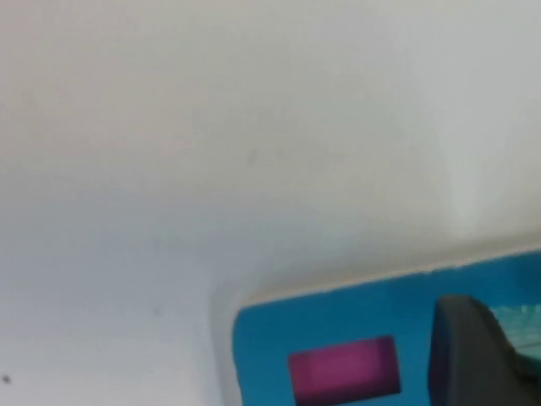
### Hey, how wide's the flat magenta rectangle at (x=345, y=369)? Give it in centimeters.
1.2 cm

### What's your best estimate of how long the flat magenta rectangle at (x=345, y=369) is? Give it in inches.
0.9 in

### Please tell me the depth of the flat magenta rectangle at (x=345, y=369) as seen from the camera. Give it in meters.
0.131 m

